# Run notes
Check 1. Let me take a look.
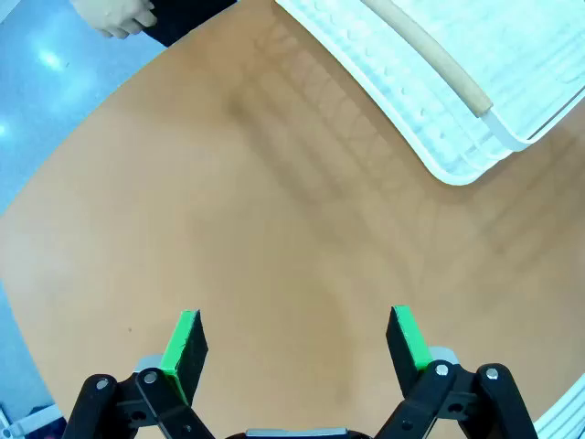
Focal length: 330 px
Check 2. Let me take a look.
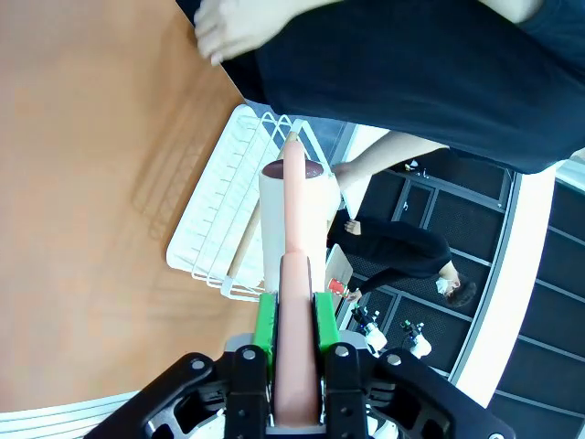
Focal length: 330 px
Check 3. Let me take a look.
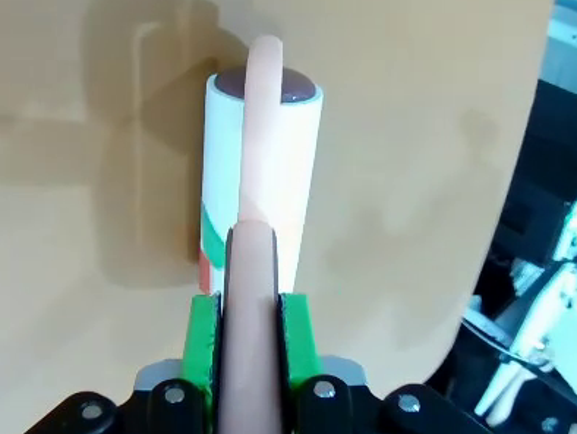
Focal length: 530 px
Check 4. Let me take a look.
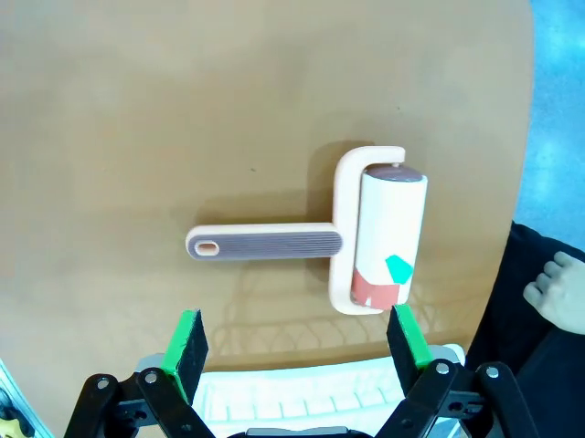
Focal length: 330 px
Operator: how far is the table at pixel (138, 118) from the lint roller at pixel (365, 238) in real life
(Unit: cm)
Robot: 18.6
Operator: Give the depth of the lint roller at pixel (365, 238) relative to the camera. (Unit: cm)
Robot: 23.6
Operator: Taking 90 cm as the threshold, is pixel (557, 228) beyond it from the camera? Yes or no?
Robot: yes
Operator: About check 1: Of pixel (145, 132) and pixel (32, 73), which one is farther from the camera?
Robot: pixel (32, 73)
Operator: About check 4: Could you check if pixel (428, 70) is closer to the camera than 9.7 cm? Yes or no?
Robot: no
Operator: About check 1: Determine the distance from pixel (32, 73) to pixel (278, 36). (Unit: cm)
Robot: 201.4
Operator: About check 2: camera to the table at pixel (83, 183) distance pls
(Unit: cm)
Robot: 33.7
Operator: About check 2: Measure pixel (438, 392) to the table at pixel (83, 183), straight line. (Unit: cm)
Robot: 39.9
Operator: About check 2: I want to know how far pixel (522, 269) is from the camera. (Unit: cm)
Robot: 374.1
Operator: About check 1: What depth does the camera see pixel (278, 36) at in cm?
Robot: 33.0
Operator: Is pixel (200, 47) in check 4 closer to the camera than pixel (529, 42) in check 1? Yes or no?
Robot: yes
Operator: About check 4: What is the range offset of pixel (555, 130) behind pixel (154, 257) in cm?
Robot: 89.8
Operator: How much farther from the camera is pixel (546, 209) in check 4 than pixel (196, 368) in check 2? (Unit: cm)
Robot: 122.0
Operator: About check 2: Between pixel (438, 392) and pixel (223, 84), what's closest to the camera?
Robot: pixel (438, 392)
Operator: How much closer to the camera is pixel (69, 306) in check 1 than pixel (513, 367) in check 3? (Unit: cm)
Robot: 151.8
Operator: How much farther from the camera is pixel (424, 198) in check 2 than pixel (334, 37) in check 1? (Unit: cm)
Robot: 426.8
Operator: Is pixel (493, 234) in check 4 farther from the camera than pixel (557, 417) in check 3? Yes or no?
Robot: no
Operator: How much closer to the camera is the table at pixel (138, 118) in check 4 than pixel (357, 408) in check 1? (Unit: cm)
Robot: 6.5
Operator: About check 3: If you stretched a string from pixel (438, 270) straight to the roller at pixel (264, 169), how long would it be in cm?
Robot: 37.2
